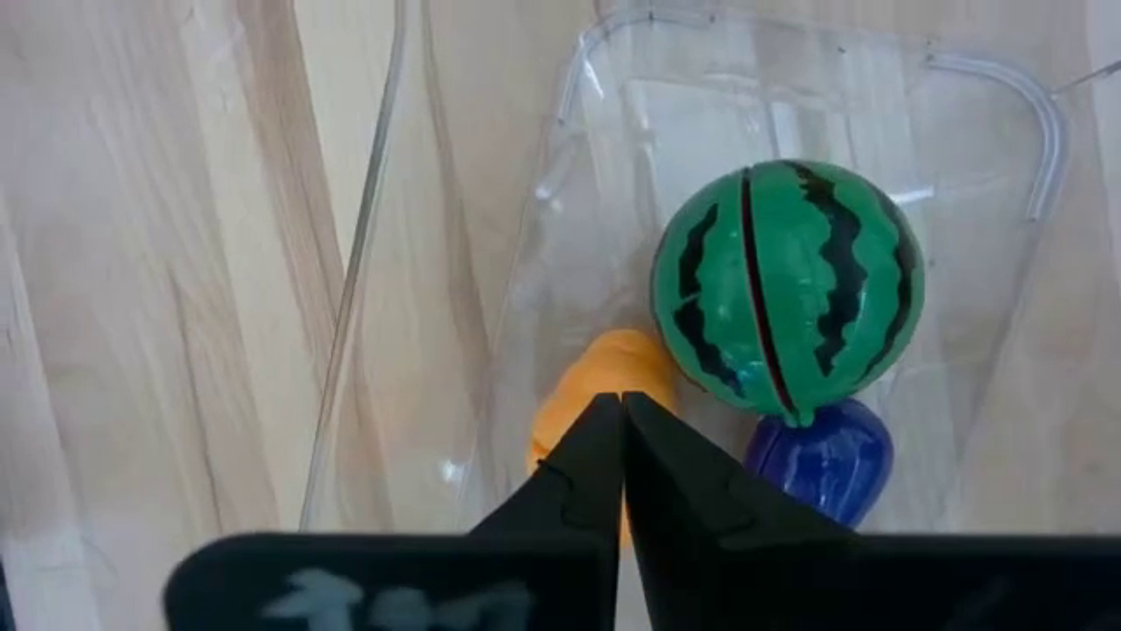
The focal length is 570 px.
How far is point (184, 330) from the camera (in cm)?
21.3
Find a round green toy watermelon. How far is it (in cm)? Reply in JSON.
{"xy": [789, 274], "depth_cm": 11.2}
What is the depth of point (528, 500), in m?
0.064
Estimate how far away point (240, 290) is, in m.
0.207
